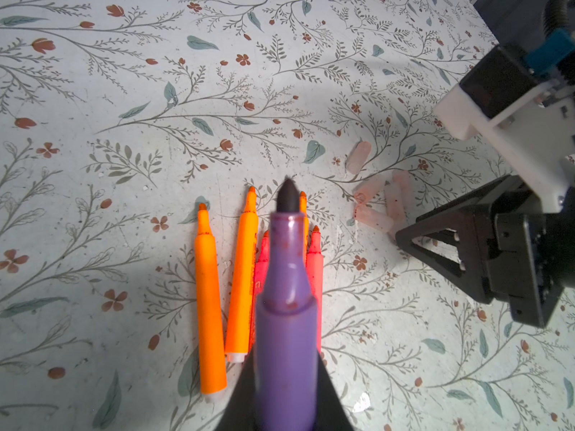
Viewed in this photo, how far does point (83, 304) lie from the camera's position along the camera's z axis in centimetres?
14.5

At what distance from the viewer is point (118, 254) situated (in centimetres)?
16.0

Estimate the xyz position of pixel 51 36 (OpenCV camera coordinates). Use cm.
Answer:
(-19.8, -14.1, 19.7)

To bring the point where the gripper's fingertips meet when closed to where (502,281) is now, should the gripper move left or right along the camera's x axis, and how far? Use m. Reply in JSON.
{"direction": "right", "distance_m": 0.126}

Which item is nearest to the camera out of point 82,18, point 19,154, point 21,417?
point 21,417

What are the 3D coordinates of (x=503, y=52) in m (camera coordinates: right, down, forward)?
(0.116, -0.083, 0.133)

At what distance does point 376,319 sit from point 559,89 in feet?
0.582

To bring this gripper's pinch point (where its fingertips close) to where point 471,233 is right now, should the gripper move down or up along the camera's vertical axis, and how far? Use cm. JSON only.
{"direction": "up", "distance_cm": 3.9}

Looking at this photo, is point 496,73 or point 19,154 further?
point 19,154

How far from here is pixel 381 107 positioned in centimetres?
31.2

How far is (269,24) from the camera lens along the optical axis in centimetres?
29.6

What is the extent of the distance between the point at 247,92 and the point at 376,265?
0.669 feet

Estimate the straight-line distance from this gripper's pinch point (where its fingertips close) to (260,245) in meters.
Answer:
0.105

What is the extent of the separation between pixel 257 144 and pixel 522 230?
19.4 cm

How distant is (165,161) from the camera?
193mm

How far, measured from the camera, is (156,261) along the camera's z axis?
166 mm

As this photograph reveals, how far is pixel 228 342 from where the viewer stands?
0.509ft

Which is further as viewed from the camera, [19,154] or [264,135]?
[264,135]

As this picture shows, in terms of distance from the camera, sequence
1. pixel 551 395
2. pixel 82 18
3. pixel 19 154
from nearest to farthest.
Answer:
pixel 19 154 → pixel 82 18 → pixel 551 395

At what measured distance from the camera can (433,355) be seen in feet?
0.700

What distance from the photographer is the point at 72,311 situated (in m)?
0.142

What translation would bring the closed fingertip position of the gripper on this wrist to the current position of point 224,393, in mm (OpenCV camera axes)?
(-38, 55, 57)

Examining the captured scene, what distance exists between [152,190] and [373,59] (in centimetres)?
33.5

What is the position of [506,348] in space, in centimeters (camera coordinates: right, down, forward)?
(21.5, 12.2, 24.3)

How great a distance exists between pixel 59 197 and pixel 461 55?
60.3 centimetres

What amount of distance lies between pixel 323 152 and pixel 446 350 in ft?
0.676
